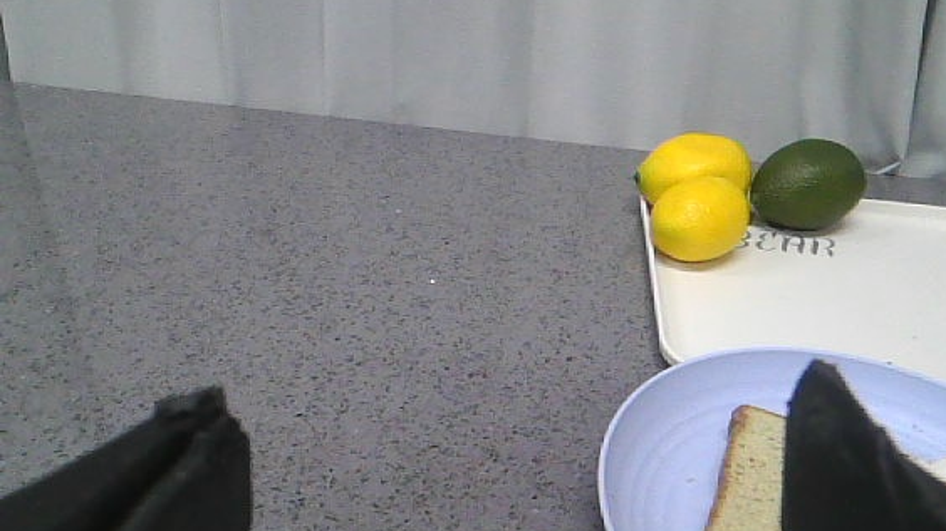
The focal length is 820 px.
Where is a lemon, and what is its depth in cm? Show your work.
Location: (698, 220)
Edge pixels: (651, 219), (748, 219)
Apparent span = 748 - 651 = 97 px
True span ≈ 6.6 cm
Depth = focal length × true span / apparent span = 820 × 6.6 / 97 = 55.8 cm
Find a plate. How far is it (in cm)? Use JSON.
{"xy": [665, 441], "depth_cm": 38.5}
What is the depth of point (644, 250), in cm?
58.1
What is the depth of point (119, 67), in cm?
74.8
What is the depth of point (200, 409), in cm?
8.8
